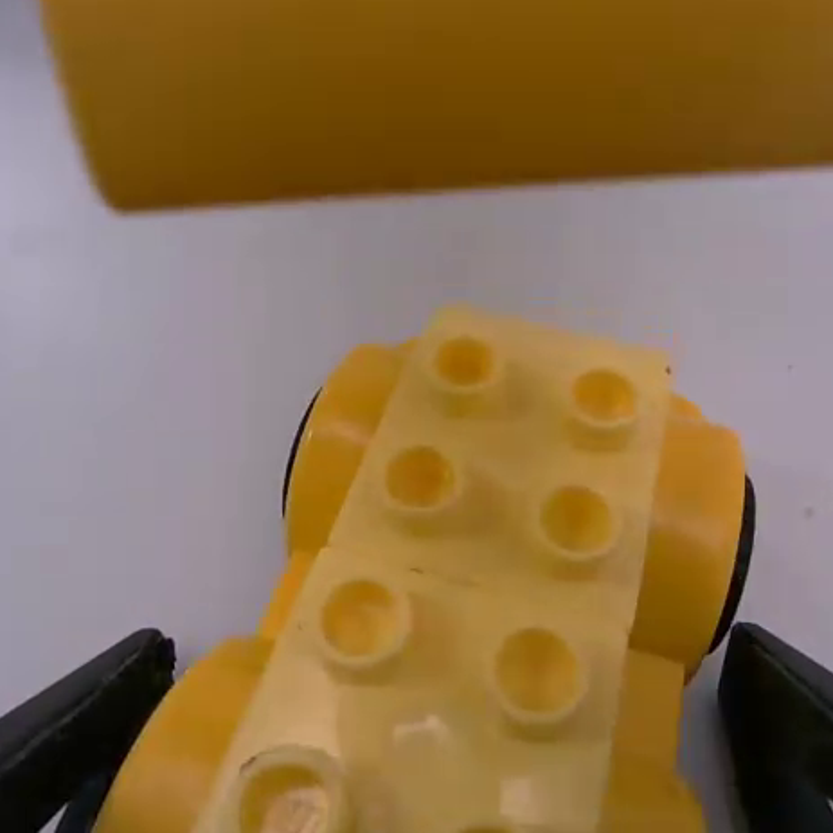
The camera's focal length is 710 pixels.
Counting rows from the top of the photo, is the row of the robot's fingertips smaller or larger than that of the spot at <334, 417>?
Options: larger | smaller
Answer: larger
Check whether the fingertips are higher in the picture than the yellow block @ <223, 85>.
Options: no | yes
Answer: no
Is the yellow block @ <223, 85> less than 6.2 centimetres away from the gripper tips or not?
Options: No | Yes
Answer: No
